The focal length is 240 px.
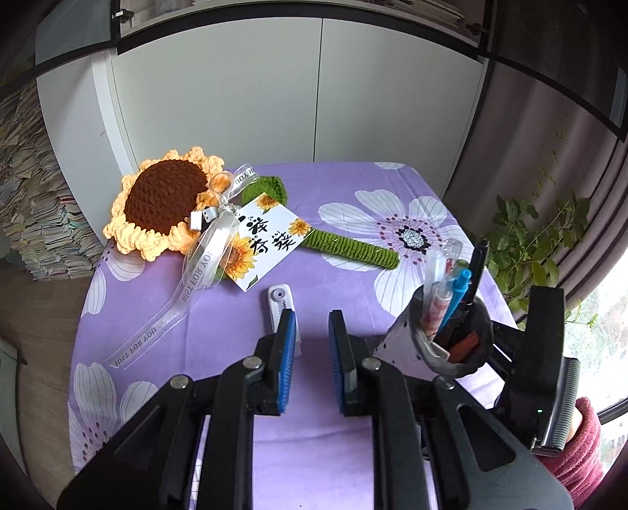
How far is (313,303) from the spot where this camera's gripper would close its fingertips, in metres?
0.128

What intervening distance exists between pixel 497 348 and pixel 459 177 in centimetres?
85.8

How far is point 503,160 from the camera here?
0.574 meters

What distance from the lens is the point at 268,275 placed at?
27.7 cm

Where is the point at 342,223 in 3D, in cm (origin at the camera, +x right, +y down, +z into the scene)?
(3.8, -4.7, 34.2)

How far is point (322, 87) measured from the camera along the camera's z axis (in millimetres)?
499

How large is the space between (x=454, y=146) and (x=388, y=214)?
0.608 meters

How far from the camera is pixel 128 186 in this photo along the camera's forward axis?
11.47 inches

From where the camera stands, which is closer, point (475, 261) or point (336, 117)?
point (475, 261)

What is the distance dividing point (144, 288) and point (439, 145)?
2.908ft

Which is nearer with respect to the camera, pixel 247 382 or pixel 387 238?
pixel 247 382

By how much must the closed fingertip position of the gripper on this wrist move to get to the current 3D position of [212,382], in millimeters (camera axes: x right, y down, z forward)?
(-36, 10, -59)

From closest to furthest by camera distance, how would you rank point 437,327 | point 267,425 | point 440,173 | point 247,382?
point 247,382 < point 437,327 < point 267,425 < point 440,173

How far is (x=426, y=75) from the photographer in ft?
1.599

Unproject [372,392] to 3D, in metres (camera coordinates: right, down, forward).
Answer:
(0.019, 0.045, 0.070)

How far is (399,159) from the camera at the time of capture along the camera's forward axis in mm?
715

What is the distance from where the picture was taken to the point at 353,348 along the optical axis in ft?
0.301

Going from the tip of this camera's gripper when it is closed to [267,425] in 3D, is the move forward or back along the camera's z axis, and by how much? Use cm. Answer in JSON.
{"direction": "forward", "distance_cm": 4.2}

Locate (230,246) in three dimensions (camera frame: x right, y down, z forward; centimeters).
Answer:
(-9.2, -1.1, 24.9)

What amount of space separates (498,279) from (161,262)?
2.106 feet

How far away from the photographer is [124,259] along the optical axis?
274 mm

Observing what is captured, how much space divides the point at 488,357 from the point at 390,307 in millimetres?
139

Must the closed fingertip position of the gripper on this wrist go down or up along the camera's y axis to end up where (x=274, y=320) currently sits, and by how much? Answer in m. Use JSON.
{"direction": "down", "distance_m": 0.027}

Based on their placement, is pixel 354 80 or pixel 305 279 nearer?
pixel 305 279

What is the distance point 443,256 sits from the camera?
122 millimetres

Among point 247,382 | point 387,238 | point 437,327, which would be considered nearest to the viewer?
point 247,382

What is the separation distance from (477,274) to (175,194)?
33.2 centimetres
